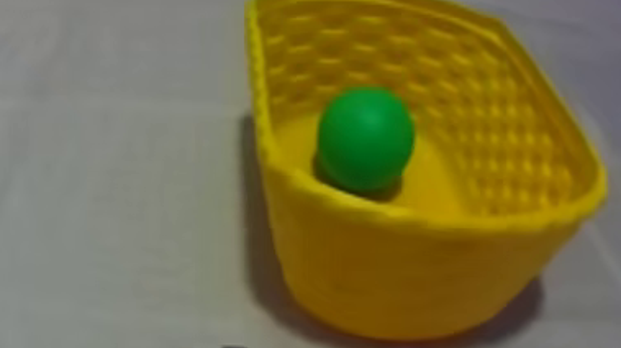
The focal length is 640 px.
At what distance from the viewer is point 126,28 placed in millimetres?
515

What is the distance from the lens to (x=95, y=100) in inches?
16.99

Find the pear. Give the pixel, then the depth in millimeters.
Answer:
(364, 137), 370 millimeters

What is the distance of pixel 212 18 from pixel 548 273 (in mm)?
348

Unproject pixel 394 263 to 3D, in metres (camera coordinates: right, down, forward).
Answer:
(0.035, 0.037, 0.266)

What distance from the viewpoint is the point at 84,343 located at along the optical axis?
28.5cm

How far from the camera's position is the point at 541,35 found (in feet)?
2.107

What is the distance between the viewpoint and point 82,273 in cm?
31.7

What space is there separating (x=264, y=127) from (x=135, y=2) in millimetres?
337

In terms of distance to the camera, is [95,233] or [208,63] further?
[208,63]

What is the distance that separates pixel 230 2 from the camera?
0.573 metres

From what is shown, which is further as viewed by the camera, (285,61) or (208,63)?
(208,63)

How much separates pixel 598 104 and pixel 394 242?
1.325 feet

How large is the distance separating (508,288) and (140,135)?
0.252 meters

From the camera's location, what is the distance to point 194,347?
0.298 meters

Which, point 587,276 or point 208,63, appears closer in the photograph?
point 587,276

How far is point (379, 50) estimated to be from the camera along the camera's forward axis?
0.430m

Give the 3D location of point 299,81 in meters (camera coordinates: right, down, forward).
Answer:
(-0.007, -0.062, 0.427)
